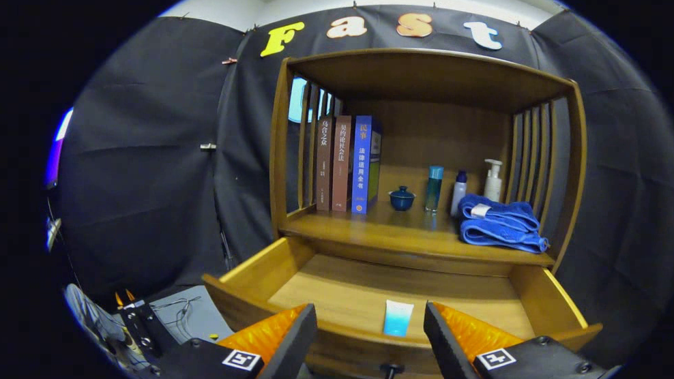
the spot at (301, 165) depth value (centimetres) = 49.5
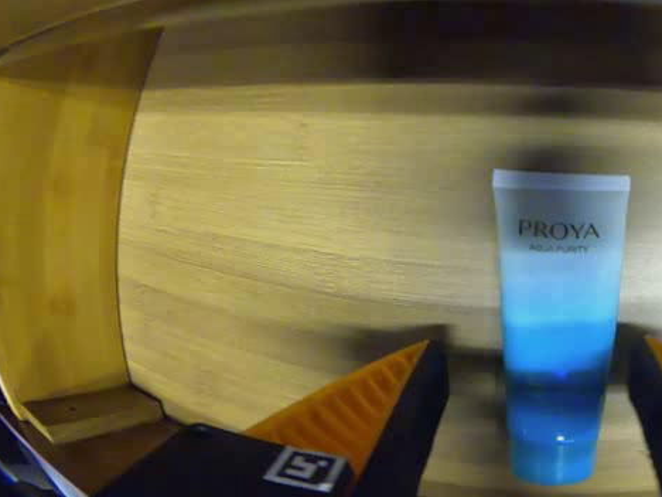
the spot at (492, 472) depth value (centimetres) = 16.3
